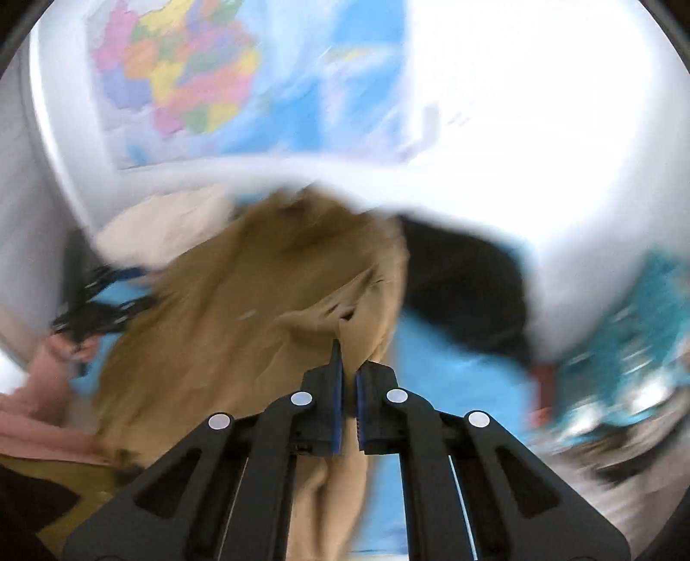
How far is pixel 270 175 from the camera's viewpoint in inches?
17.93

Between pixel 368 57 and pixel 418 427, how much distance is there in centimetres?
39.1

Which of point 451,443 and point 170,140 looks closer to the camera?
point 451,443

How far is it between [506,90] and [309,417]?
37.6cm

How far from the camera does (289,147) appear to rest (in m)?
0.405

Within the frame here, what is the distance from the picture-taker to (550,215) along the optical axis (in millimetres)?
335

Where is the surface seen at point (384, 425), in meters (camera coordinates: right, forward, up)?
(0.011, 0.070, -0.043)

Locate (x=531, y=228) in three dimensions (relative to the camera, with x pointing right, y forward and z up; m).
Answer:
(0.320, 0.373, 0.086)

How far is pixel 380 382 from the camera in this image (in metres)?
0.087

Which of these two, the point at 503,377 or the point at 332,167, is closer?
the point at 503,377

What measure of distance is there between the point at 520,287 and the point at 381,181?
280 millimetres

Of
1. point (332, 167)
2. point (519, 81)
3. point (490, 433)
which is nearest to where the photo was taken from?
point (490, 433)

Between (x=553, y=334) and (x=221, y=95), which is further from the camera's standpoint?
(x=553, y=334)

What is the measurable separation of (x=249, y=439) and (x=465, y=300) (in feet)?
1.182

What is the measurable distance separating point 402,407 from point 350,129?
38.9 centimetres

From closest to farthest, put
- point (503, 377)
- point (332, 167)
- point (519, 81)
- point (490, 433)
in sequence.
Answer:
point (490, 433) → point (519, 81) → point (503, 377) → point (332, 167)

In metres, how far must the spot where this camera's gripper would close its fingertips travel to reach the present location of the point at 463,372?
0.258

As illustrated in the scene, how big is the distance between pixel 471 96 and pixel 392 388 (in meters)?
0.355

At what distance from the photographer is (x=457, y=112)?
0.944 ft

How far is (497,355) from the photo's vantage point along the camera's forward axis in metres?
0.321

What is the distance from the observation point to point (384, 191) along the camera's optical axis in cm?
42.5

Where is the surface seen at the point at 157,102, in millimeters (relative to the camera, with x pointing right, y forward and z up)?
(-393, 359, 368)

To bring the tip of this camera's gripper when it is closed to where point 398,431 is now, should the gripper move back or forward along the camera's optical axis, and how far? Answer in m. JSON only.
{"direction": "back", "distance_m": 0.062}

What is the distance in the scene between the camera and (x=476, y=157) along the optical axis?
1.077 feet

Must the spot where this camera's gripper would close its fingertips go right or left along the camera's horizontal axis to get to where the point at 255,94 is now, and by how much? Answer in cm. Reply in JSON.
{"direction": "left", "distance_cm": 14.7}

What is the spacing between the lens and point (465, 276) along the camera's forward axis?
37.3cm

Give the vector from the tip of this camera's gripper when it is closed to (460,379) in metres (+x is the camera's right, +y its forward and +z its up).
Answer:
(0.149, 0.181, -0.095)
